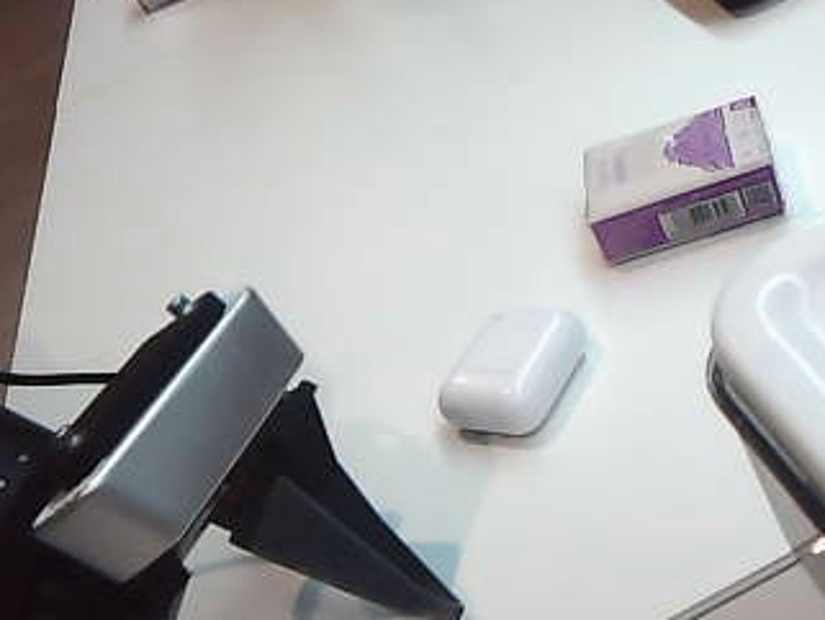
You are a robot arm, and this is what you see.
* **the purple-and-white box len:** 3 inches
